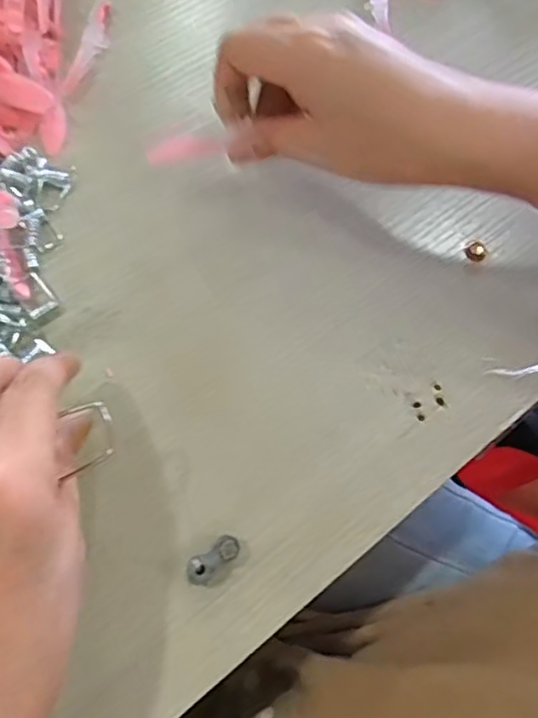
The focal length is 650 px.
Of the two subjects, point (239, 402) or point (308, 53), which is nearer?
point (308, 53)

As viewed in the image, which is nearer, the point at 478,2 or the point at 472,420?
the point at 472,420

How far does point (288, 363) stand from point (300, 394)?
17 millimetres

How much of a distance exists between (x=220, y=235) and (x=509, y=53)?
219 millimetres

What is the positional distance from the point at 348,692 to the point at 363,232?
22.0 cm

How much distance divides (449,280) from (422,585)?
168 mm

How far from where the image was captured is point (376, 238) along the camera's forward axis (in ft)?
1.09

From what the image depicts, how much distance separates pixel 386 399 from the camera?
0.995ft

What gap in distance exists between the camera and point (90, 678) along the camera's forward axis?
26.6 cm

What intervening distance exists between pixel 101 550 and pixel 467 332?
7.67 inches

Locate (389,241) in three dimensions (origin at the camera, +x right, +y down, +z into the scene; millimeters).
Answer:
(63, -61, 332)

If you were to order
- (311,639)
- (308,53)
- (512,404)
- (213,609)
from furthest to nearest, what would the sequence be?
(311,639)
(512,404)
(213,609)
(308,53)

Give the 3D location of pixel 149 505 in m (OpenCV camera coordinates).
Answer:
(-0.052, 0.063, 0.289)

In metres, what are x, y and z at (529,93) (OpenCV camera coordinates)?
(0.103, -0.104, 0.244)

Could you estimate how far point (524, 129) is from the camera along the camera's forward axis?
0.24m

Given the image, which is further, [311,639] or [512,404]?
[311,639]

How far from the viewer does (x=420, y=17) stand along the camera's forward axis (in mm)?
388

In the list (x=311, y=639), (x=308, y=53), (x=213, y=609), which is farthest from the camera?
(x=311, y=639)

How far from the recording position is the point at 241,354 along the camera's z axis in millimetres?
316

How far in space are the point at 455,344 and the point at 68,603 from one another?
0.659ft

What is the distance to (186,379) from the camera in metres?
0.31

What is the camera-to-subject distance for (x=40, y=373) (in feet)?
0.79

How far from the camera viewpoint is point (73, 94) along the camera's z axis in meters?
0.37
